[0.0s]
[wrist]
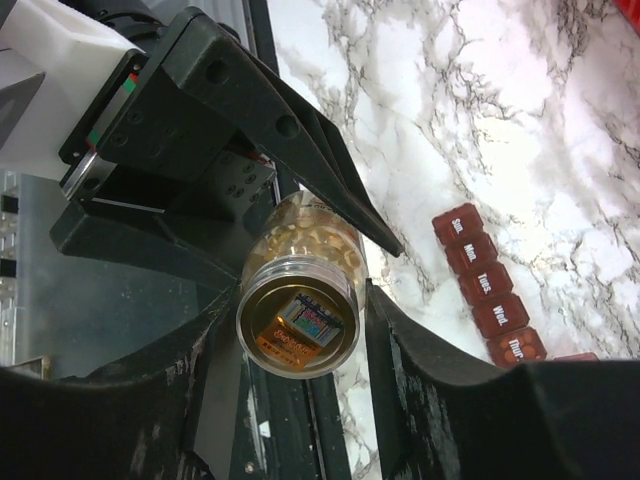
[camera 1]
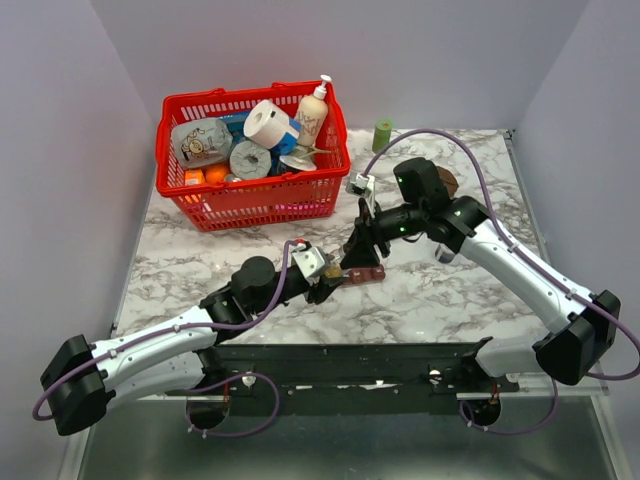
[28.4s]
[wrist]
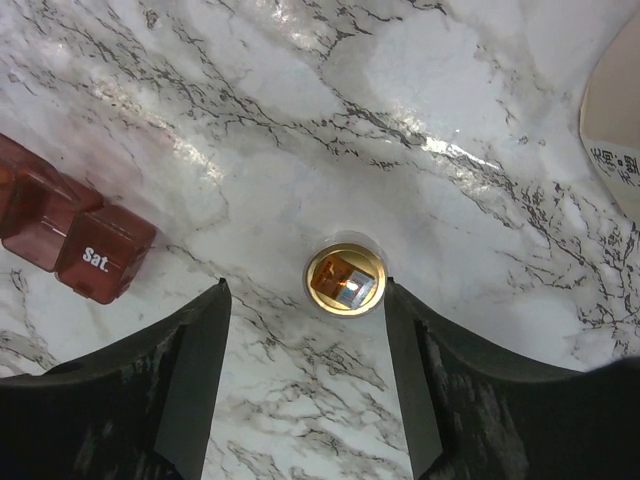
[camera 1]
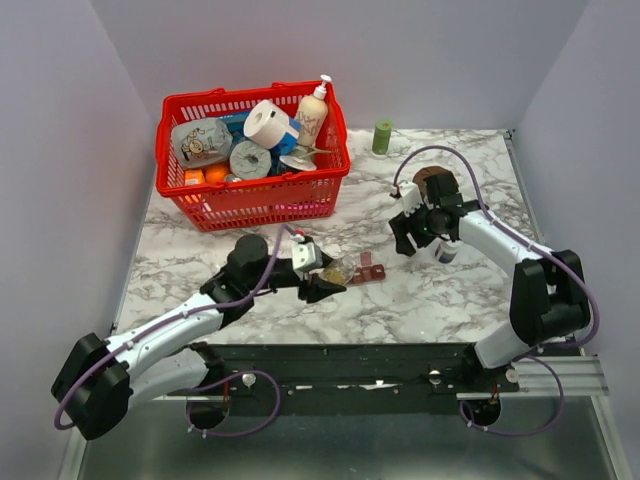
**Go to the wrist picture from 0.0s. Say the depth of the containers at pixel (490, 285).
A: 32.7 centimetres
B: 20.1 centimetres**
A

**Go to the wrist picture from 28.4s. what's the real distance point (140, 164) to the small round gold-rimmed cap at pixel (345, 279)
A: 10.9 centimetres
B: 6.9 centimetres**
A

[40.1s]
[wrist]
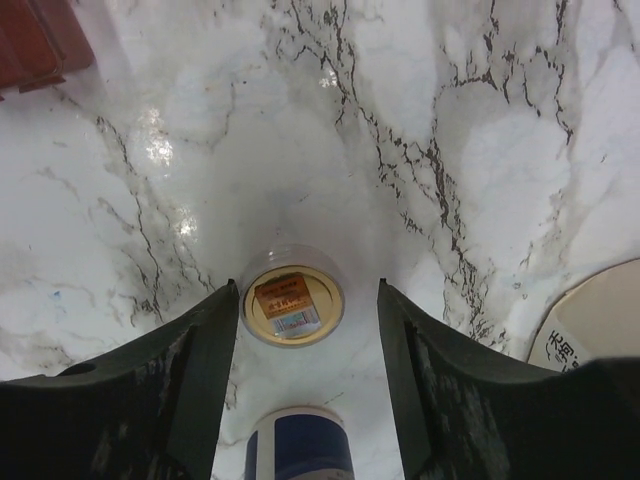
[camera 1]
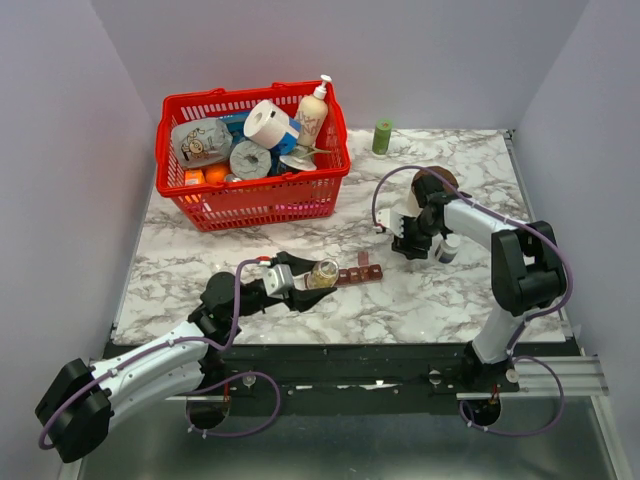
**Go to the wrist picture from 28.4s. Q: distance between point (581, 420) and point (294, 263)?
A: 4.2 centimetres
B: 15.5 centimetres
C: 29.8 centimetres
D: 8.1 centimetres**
B

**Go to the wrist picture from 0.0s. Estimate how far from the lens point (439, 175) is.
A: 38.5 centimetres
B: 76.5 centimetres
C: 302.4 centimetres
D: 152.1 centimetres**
A

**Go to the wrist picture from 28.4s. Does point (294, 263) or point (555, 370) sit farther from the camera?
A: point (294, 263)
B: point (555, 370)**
A

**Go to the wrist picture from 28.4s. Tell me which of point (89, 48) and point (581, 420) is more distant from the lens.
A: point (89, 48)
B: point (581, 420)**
A

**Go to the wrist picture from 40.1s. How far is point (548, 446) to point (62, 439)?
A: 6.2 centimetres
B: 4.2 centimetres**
A

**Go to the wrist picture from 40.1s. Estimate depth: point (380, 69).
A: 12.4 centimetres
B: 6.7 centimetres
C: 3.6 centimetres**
A

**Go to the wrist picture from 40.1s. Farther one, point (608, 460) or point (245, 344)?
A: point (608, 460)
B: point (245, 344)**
B

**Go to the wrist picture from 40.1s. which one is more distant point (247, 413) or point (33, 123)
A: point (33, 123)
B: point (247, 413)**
B

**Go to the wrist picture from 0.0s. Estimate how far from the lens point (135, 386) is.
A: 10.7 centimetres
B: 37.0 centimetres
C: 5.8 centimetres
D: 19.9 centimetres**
C

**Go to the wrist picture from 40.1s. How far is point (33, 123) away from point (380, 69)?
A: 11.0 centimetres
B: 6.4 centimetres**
A

